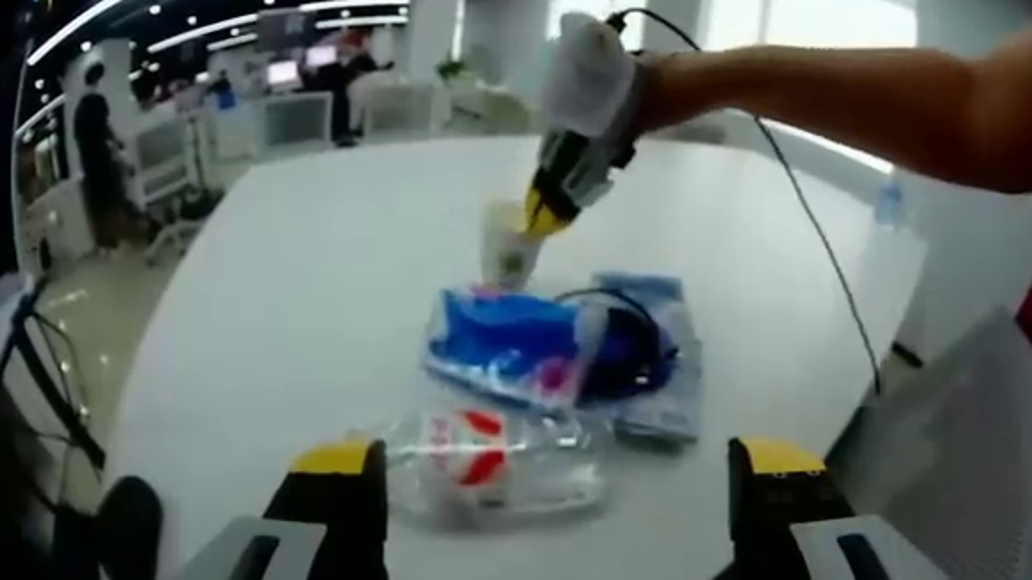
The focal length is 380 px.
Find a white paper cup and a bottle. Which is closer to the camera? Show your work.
White paper cup: at (509, 252), depth ≈ 35.5 cm
Bottle: at (465, 466), depth ≈ 17.7 cm
Compare the depths: 17.7 < 35.5
Closer: bottle
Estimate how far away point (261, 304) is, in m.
0.327
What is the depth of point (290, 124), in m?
1.648
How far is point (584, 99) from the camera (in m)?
0.211
